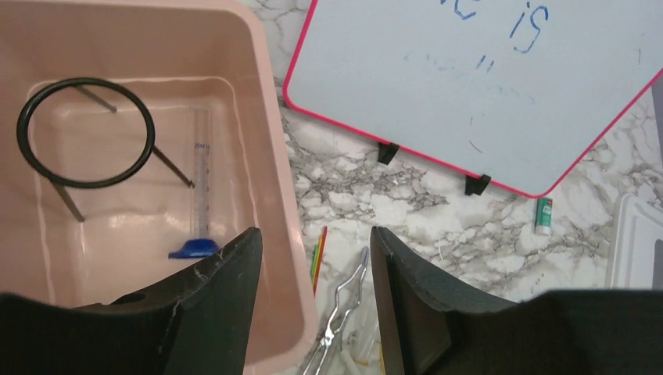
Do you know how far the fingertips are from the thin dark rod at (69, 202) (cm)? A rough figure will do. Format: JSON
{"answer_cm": 30}

